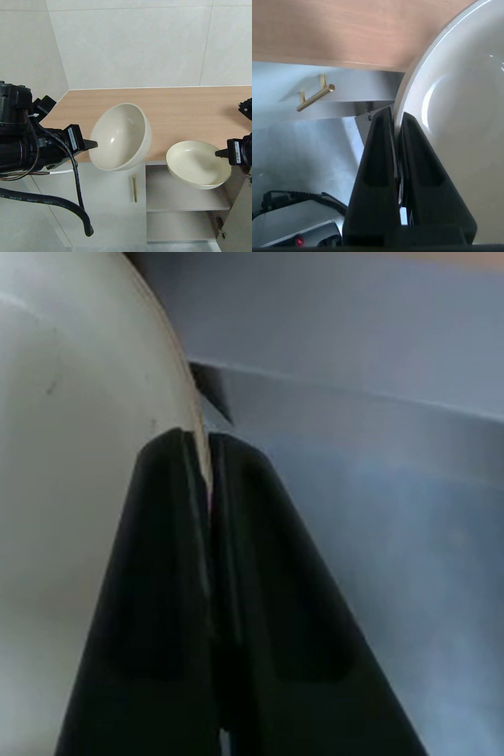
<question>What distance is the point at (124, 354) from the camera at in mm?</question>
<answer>It's roughly 144 mm from the lens.</answer>
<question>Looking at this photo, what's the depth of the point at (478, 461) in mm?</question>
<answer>782 mm, roughly.</answer>
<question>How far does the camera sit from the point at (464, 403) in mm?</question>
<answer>Around 538 mm.</answer>
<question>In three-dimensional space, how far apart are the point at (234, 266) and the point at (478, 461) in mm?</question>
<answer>That's roughly 351 mm.</answer>
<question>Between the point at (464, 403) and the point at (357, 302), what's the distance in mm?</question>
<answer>Roughly 107 mm.</answer>
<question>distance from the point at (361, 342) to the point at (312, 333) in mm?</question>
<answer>Roughly 37 mm in a straight line.</answer>
